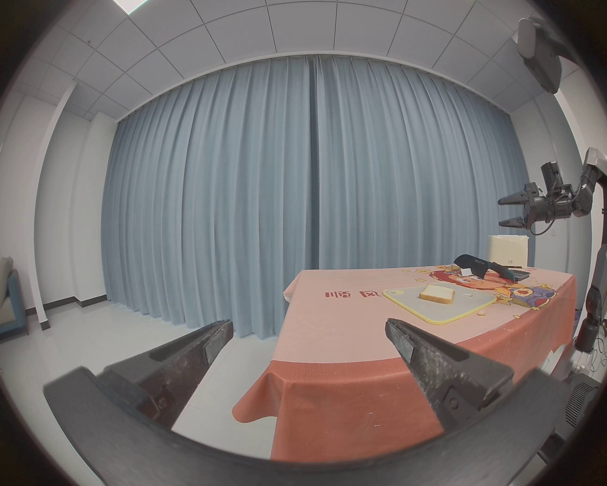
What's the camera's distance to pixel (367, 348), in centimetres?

approx. 19.3 centimetres

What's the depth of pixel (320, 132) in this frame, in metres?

approx. 1.152 metres

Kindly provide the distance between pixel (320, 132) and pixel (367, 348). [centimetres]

approx. 139.3 centimetres

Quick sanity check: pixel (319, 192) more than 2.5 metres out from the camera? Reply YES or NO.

NO

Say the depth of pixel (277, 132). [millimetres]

approx. 1189 millimetres

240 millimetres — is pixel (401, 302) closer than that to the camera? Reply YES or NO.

NO

